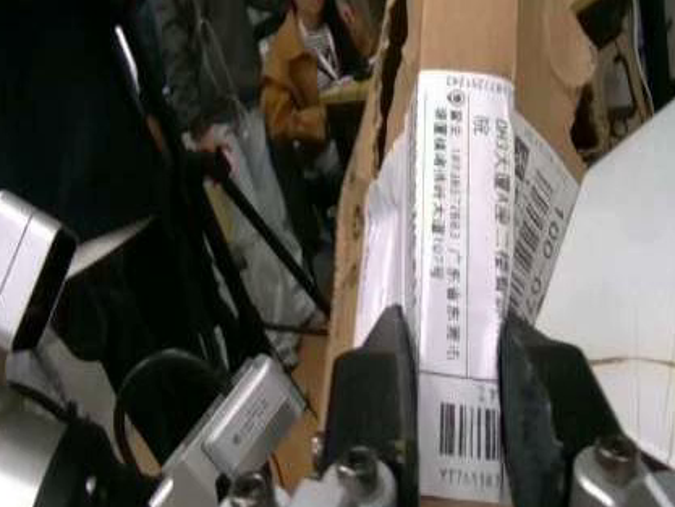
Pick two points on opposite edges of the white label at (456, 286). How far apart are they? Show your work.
Real size ~ 2.2 cm
Endpoints: (413, 286), (509, 287)
Apparent size = sqrt((509 - 413)**2 + (287 - 286)**2) = 96 px
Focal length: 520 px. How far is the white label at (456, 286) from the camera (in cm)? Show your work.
Distance from the camera = focal length * real size / apparent size = 520 * 2.2 / 96 = 11.9 cm
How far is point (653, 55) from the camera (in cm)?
162.7
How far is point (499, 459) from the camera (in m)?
0.11
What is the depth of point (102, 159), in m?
0.81
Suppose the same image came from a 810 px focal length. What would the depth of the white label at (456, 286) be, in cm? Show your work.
Distance from the camera = focal length * real size / apparent size = 810 * 2.2 / 96 = 18.6 cm
